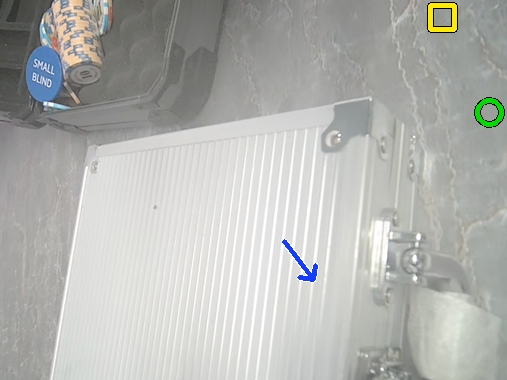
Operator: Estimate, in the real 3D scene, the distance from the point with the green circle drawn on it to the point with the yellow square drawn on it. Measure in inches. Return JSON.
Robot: {"estimate_in": 2.2}
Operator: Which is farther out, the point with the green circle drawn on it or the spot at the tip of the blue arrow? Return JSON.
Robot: {"estimate": "point with the green circle drawn on it"}
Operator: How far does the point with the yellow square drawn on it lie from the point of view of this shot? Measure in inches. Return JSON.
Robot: {"estimate_in": 8.8}
